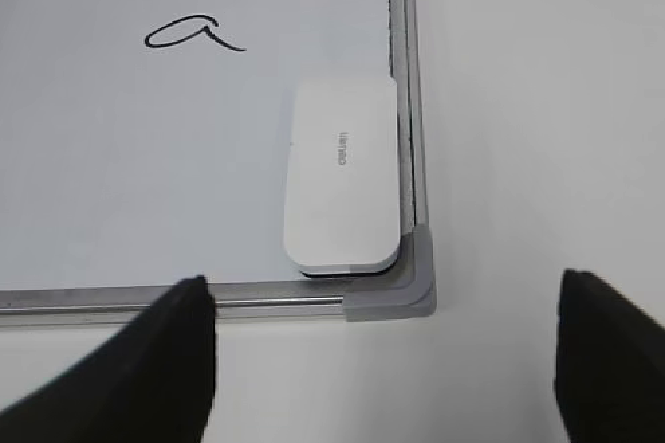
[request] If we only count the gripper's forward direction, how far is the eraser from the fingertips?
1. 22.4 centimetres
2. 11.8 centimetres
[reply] 1
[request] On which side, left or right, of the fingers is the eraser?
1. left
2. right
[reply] 1
